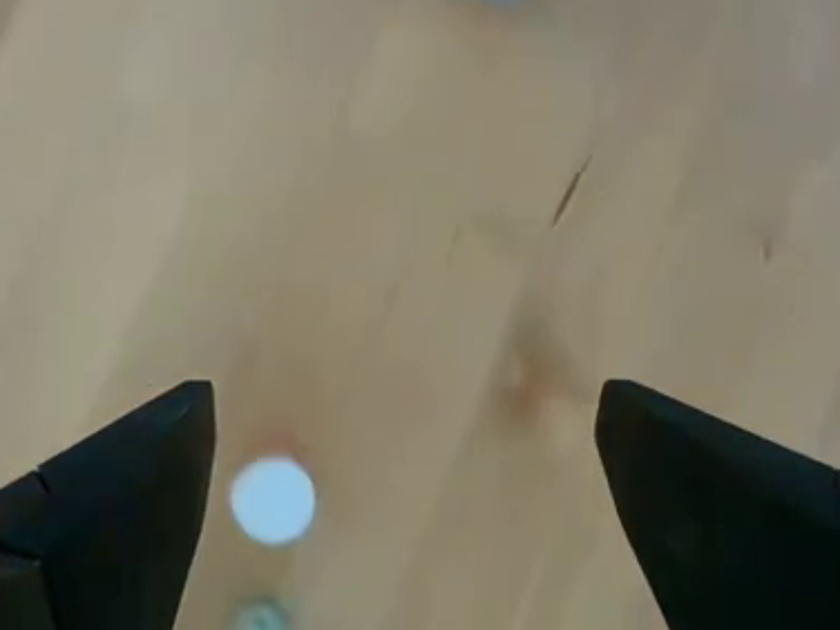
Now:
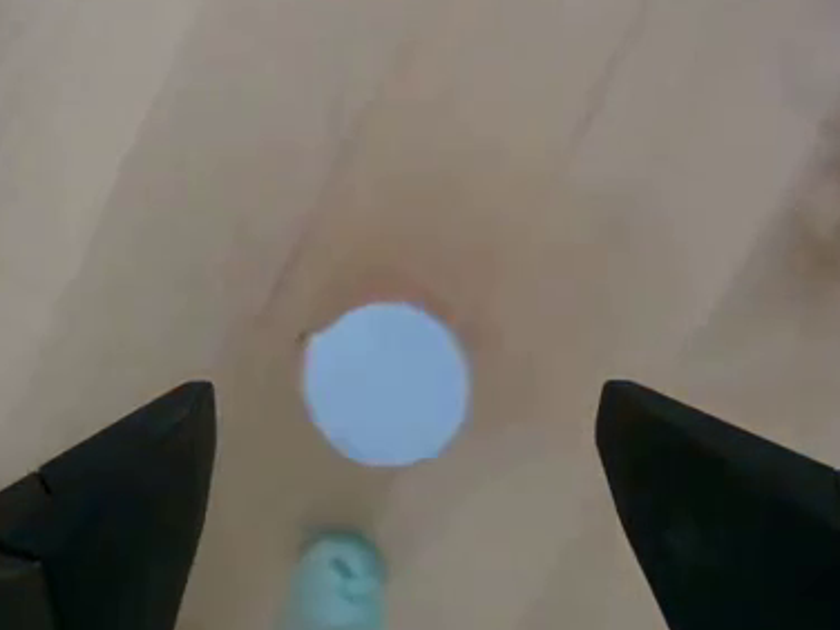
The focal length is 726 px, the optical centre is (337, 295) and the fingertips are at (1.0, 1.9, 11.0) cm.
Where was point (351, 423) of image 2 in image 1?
[256, 521]
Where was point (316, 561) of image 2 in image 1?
[244, 621]
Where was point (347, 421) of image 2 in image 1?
[253, 521]
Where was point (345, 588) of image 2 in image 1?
out of view
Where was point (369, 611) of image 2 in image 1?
out of view
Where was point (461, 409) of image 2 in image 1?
[315, 513]
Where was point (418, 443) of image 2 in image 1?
[292, 528]
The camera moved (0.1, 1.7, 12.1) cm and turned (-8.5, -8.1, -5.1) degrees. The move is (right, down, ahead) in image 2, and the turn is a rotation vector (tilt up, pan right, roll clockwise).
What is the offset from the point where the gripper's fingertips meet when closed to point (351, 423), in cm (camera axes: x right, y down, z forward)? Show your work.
In image 1: (256, 521)
Lens distortion: small, but the parallax is too slight for a reliable depth
Depth by eye ≈ 11.6 cm
Right of the camera = (x - centre x) · depth / focal length = (351 - 337) · 11.6 / 726 = 0.2 cm
Down from the camera = (y - centre y) · depth / focal length = (423 - 295) · 11.6 / 726 = 2.0 cm
From the fingertips = (right, down, depth) - fingertips = (0.2, 2.0, 11.6) - (1.0, 1.9, 11.0) = (-0.8, 0.1, 0.6) cm
Would closing now pinch that exact spot? maybe
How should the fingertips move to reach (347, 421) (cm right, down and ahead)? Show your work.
In image 1: (253, 521)
Lens distortion: small, but the parallax is too slight for a reliable depth
Depth by eye ≈ 11.6 cm
Right of the camera = (x - centre x) · depth / focal length = (347 - 337) · 11.6 / 726 = 0.2 cm
Down from the camera = (y - centre y) · depth / focal length = (421 - 295) · 11.6 / 726 = 2.0 cm
From the fingertips = (right, down, depth) - fingertips = (0.2, 2.0, 11.6) - (1.0, 1.9, 11.0) = (-0.8, 0.1, 0.6) cm
Would closing now pinch that exact spot? maybe
